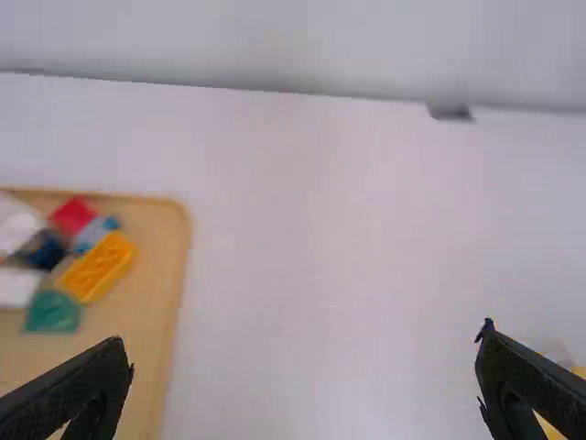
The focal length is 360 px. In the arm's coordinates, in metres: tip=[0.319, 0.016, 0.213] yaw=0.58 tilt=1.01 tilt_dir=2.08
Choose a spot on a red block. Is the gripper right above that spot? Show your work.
Red block: at (71, 215)
Going straight down, the gripper lands at: (272, 415)
Gap right in the image ≈ -0.200 m
Gap up in the image ≈ 0.166 m
Image right, in the arm's axes = (cos(yaw), sin(yaw)) = (cos(0.58), sin(0.58)) = (0.836, 0.548)
Image up, in the arm's axes = (-sin(yaw), cos(yaw)) = (-0.548, 0.836)
Move = gap right * image right + gap up * image up = -0.200 * (0.836, 0.548) + 0.166 * (-0.548, 0.836) = (-0.258, 0.029) m
New position = tip + move = (0.319, 0.016) + (-0.258, 0.029) = (0.061, 0.045) m
Length of the move = sqrt((-0.258)^2 + 0.029^2) = 0.260 m
Lined up (within 0.02 m)? 0.260 >= 0.02, so no
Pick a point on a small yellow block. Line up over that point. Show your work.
Small yellow block: at (92, 274)
Going straight down, the gripper lands at: (272, 415)
Gap right in the image ≈ -0.167 m
Gap up in the image ≈ 0.110 m
Image right, in the arm's axes = (cos(yaw), sin(yaw)) = (cos(0.58), sin(0.58)) = (0.836, 0.548)
Image up, in the arm's axes = (-sin(yaw), cos(yaw)) = (-0.548, 0.836)
Move = gap right * image right + gap up * image up = -0.167 * (0.836, 0.548) + 0.110 * (-0.548, 0.836) = (-0.200, 0.000) m
New position = tip + move = (0.319, 0.016) + (-0.200, 0.000) = (0.119, 0.016) m
Length of the move = sqrt((-0.200)^2 + 0.000^2) = 0.200 m
Lined up before moving (within 0.02 m)? 0.200 >= 0.02, so no
